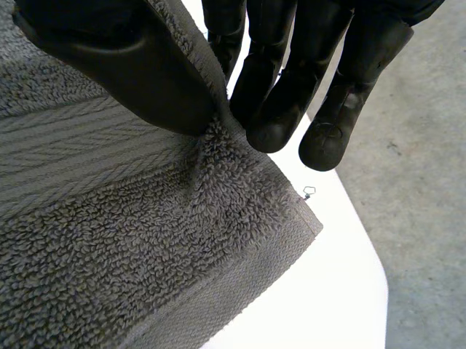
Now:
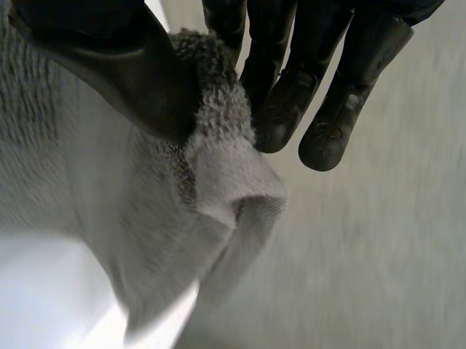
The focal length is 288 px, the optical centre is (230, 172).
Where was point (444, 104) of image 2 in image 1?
out of view
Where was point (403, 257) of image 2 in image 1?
out of view
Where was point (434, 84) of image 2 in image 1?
out of view
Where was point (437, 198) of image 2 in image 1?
out of view
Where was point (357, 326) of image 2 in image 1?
out of view
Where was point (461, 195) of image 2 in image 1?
out of view
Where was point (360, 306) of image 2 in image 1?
out of view
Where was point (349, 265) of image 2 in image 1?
out of view
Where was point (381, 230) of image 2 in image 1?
out of view
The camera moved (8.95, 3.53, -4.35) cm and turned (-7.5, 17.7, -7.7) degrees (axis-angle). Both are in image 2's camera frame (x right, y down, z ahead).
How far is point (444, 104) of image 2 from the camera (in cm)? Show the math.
Same point in image 1: out of view, so can't triangulate
Depth by eye ≈ 49.4 cm
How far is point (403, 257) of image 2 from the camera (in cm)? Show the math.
Same point in image 1: out of view, so can't triangulate
Depth by eye ≈ 60.6 cm
